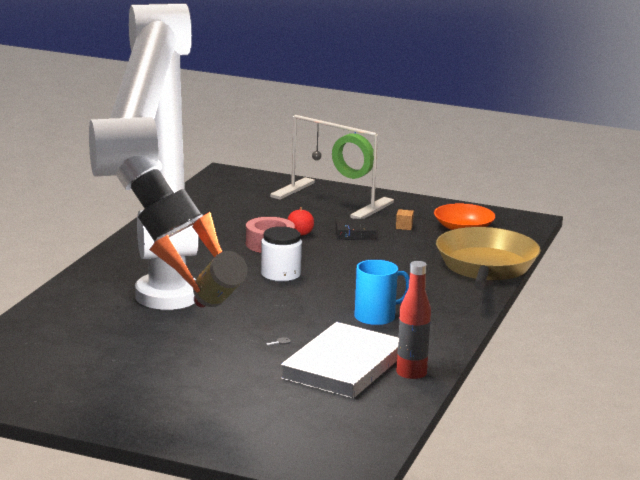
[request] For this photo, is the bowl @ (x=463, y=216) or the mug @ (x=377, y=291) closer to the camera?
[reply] The mug
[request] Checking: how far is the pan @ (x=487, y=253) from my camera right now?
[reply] 3.65 metres
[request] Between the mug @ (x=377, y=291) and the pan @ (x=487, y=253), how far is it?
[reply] 0.50 metres
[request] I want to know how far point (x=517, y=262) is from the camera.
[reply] 3.60 metres
